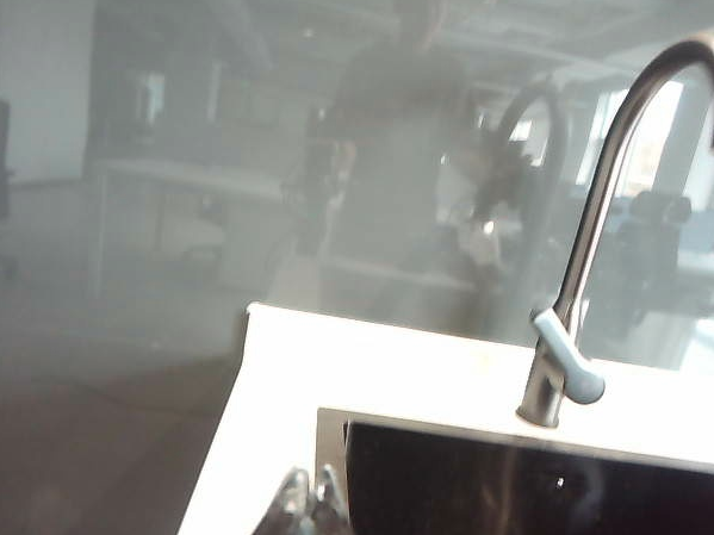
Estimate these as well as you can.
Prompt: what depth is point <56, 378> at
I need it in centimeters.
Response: 63.2

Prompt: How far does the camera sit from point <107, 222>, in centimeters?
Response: 59.8

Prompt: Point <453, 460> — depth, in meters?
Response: 0.518

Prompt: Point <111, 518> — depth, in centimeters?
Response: 67.4

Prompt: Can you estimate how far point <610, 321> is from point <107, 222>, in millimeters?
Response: 601

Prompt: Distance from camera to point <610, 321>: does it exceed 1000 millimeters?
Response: No

